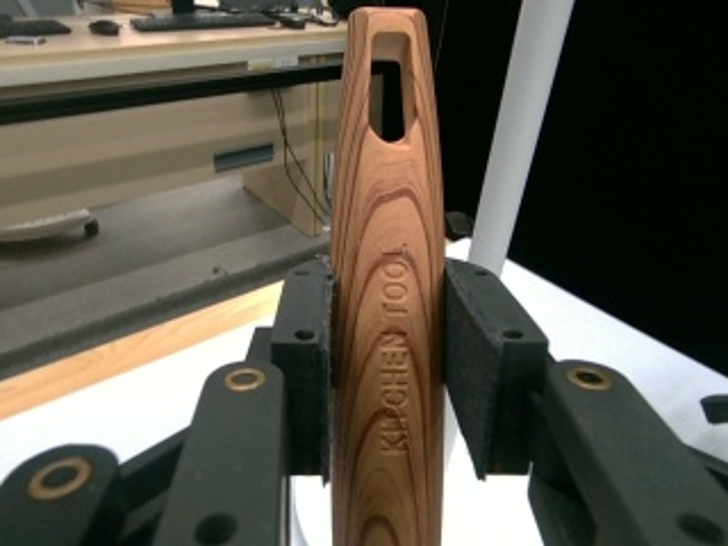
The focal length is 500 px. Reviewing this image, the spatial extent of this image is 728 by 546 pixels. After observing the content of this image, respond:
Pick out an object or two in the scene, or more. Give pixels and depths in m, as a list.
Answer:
- slotted wooden utensil handle (387, 283): 0.096 m

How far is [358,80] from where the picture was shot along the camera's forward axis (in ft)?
0.34

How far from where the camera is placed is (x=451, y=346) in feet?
0.32

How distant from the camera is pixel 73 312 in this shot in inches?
59.18

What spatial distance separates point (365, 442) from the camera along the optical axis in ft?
0.31

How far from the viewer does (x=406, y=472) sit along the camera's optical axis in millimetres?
94

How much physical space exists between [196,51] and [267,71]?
0.29 meters

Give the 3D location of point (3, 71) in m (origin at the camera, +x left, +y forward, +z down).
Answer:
(0.810, 1.054, -0.453)

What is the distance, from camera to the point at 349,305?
0.10m

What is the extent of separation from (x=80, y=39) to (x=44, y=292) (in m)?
0.81

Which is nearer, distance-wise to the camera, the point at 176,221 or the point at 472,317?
the point at 472,317

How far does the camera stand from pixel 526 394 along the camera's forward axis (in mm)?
77

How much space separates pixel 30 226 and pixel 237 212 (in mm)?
775

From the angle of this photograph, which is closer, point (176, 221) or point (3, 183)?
point (3, 183)

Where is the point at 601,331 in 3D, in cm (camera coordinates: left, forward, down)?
(-26.5, 56.7, 6.5)

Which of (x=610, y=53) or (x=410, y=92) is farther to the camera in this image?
(x=610, y=53)

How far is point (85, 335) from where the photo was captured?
1.43m

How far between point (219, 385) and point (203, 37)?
1.59m
